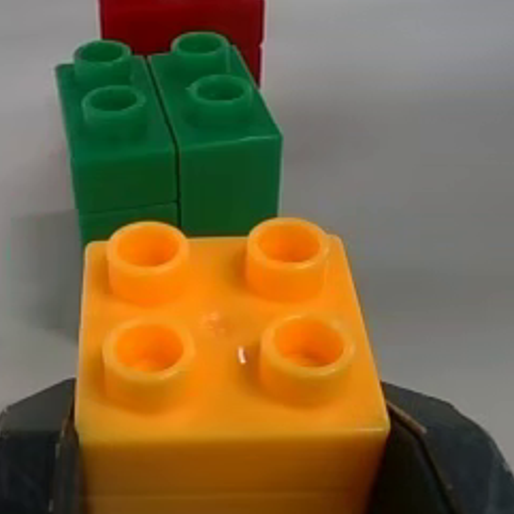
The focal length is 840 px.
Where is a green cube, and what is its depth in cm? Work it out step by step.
Position in the image: (225, 133)
Endpoints: (176, 141), (274, 122)
Size in pixels = √((274 − 176)² + (141 − 122)²) = 100 px
Real size ≈ 1.7 cm
Distance = focal length × real size / size in pixels = 840 × 1.7 / 100 = 14.3 cm
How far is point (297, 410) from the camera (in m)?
0.082
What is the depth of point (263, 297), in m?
0.094
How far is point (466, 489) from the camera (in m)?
0.072
